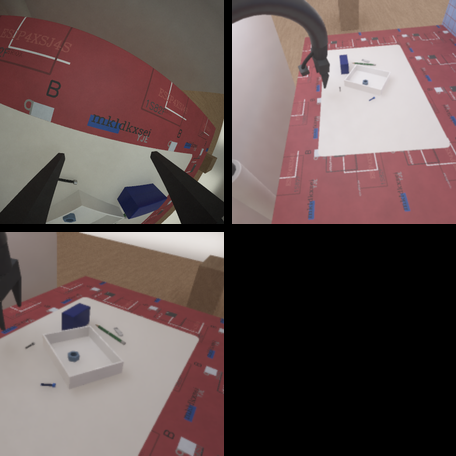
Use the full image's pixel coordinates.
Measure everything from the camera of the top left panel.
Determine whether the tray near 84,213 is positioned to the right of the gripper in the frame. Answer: No
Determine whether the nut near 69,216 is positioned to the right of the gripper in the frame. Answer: No
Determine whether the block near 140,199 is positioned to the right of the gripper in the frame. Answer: Yes
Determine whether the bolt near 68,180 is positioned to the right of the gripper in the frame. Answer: No
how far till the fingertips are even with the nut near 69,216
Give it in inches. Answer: 0.3 in
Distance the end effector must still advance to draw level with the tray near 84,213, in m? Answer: 0.025 m
